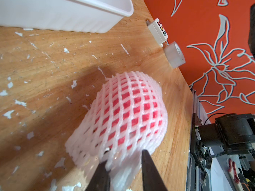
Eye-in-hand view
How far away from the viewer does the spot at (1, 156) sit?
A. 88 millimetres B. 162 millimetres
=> A. 88 millimetres
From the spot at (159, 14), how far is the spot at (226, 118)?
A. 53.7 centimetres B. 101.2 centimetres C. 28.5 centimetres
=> A. 53.7 centimetres
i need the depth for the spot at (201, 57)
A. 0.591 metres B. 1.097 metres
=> A. 0.591 metres
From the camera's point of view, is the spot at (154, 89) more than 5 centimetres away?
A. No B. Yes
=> B. Yes
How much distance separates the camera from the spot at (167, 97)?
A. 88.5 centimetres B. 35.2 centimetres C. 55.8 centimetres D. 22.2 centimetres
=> B. 35.2 centimetres
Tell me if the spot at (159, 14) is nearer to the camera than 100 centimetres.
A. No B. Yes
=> B. Yes
